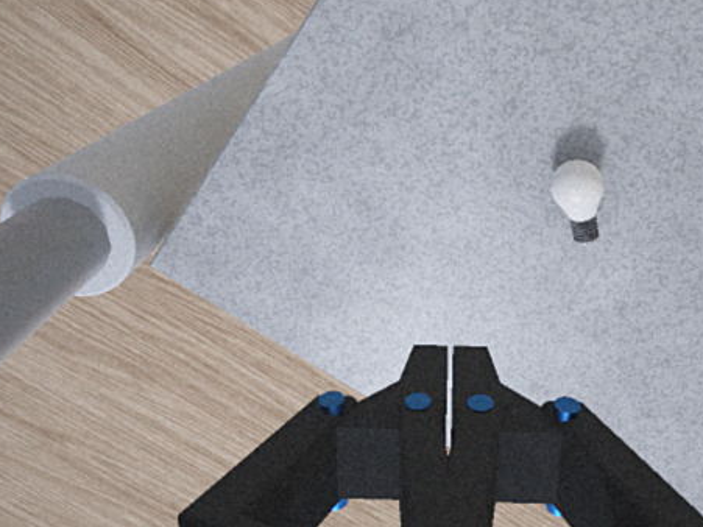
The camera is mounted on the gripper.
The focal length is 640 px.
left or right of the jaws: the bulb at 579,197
Right.
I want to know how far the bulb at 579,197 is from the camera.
38.4 centimetres.
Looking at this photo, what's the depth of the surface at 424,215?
42.7 centimetres.
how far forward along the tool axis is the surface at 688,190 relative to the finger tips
27.7 centimetres.
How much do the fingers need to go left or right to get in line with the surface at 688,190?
15.0 centimetres right.
